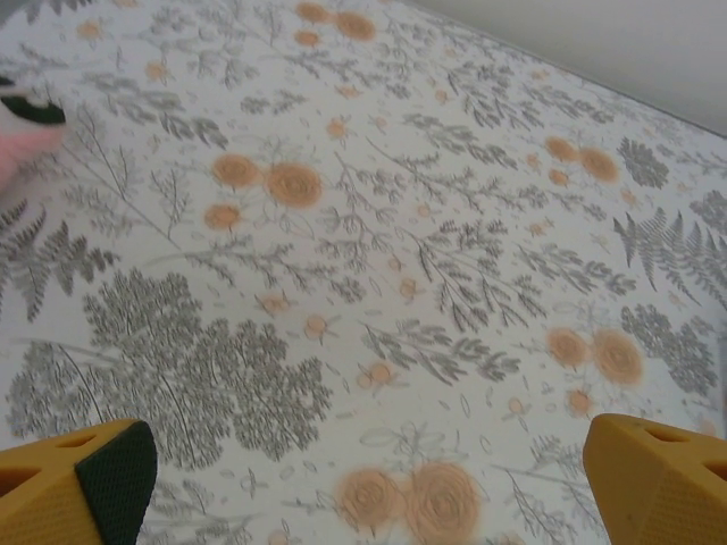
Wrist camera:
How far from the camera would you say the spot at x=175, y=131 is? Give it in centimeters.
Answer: 30.9 cm
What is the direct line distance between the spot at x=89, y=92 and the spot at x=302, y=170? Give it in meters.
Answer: 0.155 m
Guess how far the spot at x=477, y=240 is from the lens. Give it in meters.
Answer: 0.336 m
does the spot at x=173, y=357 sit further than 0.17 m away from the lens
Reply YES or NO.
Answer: YES
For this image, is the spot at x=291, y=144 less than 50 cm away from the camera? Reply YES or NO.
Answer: YES
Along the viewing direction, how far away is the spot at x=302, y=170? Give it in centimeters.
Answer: 32.2 cm
